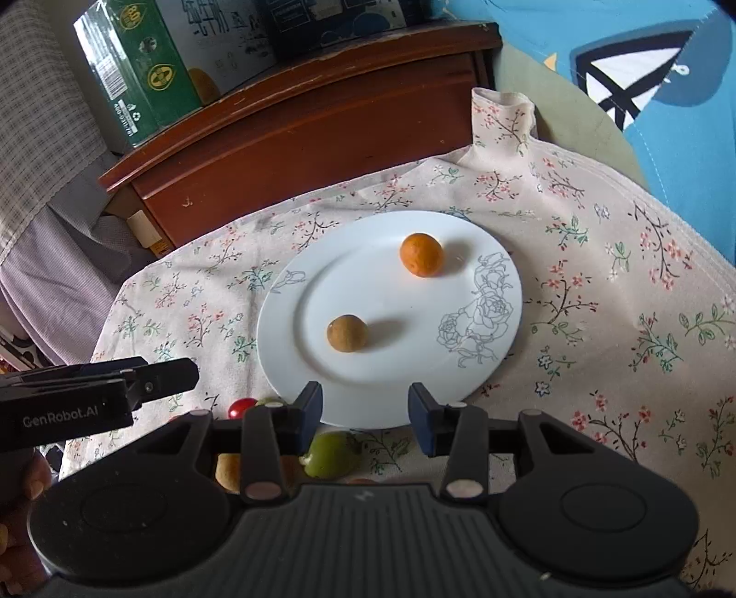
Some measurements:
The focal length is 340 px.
Is the white plate at <322, 295> in excess of 500 millimeters from the lens? Write 1 for yes and 0 for no.
0
Depth to point <410, 455>, please. Reply in plain English.
185 millimeters, roughly.
Which is the closer of the two, the orange fruit at <421, 255> or point <543, 355>? Reply in plain English.
Point <543, 355> is nearer.
How much further from the camera does point <210, 126> appear to be than point <477, 263>? Reply in plain English.
Point <210, 126> is farther by 43 millimeters.
Which one is deeper in the image, point <482, 353> or point <466, 61>? Reply in plain English.
Point <466, 61> is further.
Let me know the depth of point <223, 39>. Reply in plain English.
Approximately 306 millimeters.
Now find how far the orange fruit at <421, 255> is from the white plate at <322, 295>. Reply in plain English.
Somewhere around 89 millimeters.
